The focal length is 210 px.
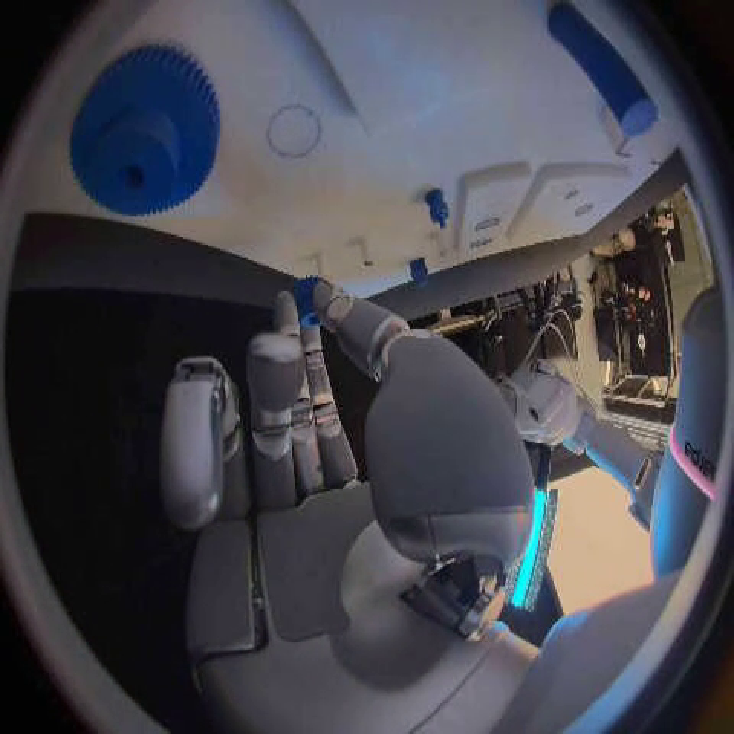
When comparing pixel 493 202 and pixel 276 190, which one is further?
pixel 493 202

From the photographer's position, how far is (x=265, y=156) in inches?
2.72

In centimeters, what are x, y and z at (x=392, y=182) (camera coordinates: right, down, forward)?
(1.9, -9.1, 10.7)

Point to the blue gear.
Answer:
(141, 133)

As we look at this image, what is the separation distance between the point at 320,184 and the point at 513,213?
166 millimetres

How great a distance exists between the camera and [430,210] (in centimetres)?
12.6

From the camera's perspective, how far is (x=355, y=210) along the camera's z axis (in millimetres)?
126

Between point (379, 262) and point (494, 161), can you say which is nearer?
point (494, 161)

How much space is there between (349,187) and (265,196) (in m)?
0.049

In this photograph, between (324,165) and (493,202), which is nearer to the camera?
(324,165)

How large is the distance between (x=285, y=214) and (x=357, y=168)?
0.050 meters

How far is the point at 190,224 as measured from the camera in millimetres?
82

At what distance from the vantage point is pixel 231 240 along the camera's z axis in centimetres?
11.2

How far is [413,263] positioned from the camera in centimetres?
22.5

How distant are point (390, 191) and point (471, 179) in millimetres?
57

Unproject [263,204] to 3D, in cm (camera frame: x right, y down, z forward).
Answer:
(-5.6, -7.4, 9.6)

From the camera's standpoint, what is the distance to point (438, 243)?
0.643ft

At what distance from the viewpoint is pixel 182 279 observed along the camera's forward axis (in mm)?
132
